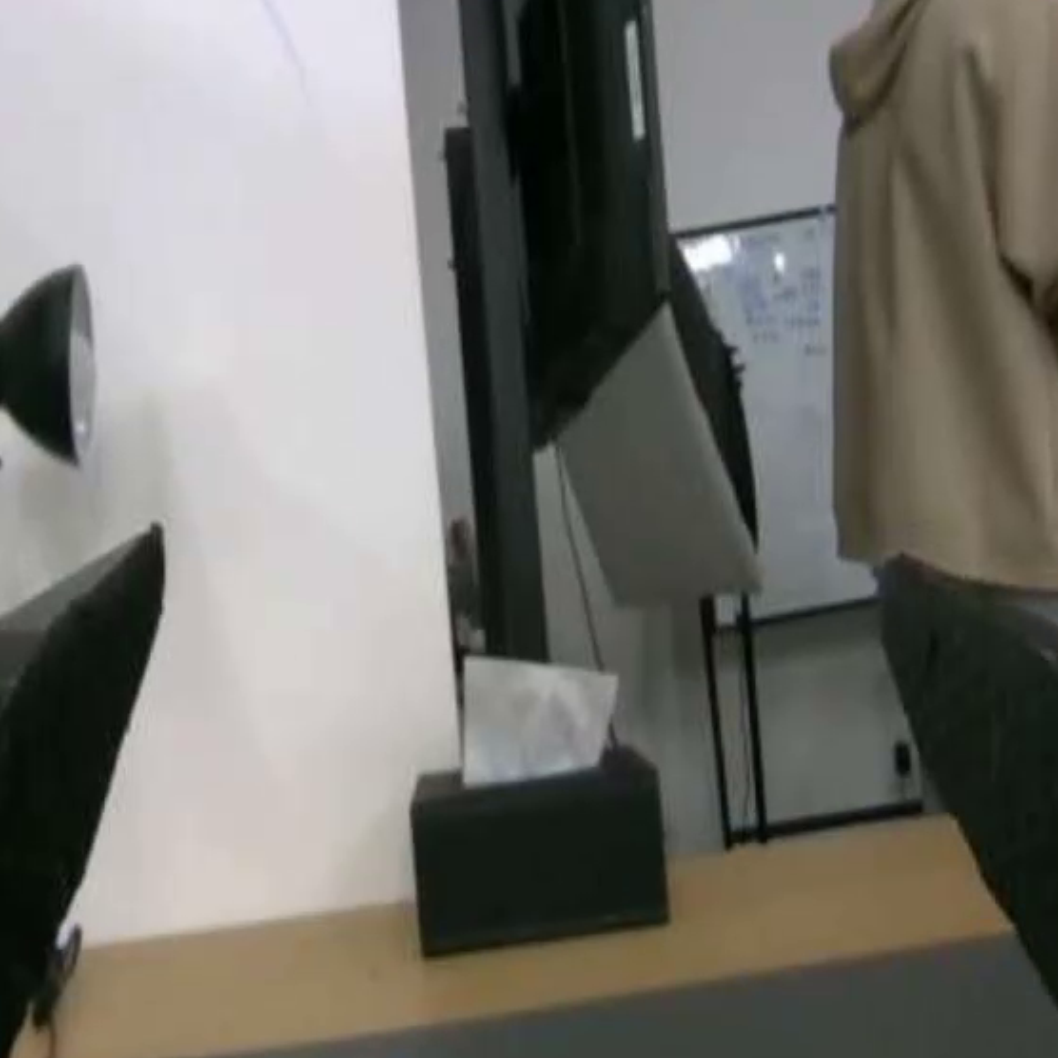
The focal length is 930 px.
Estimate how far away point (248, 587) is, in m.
0.900
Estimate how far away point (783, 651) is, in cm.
299.1
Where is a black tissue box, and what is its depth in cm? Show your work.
Location: (552, 857)
Endpoints: (416, 868), (663, 832)
Apparent size = √((663 - 416)² + (868 - 832)²) = 250 px
Real size ≈ 19.5 cm
Depth = focal length · real size / apparent size = 930 · 19.5 / 250 = 72.5 cm
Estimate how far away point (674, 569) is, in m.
2.065
